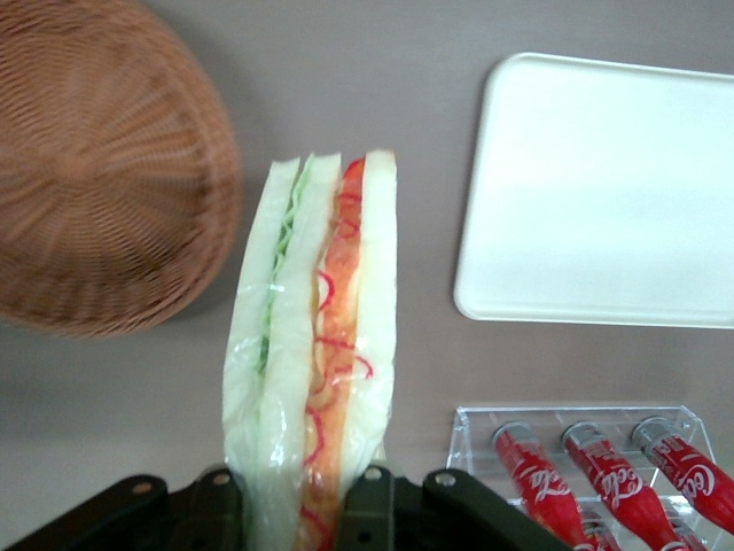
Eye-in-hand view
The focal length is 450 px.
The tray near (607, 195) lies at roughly 45.8 centimetres from the camera.
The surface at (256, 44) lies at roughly 38.4 centimetres from the camera.
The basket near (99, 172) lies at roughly 40.0 centimetres from the camera.
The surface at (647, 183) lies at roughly 45.7 centimetres from the camera.
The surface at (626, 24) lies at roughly 40.4 centimetres from the camera.
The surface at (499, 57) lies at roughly 40.5 centimetres from the camera.
